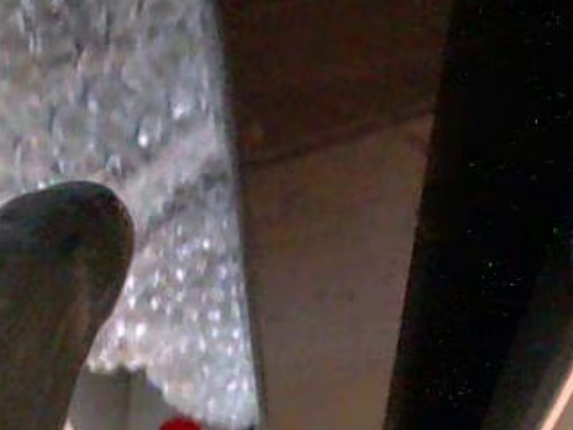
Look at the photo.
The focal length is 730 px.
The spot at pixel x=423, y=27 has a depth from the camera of 9.6 cm.
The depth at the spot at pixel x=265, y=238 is 11.9 cm.
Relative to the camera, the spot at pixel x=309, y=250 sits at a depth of 12.5 cm.
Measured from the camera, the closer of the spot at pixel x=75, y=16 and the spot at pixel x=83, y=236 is the spot at pixel x=83, y=236.
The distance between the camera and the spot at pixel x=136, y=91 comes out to 13.5 cm.
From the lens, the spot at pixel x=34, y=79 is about 13.1 cm away.
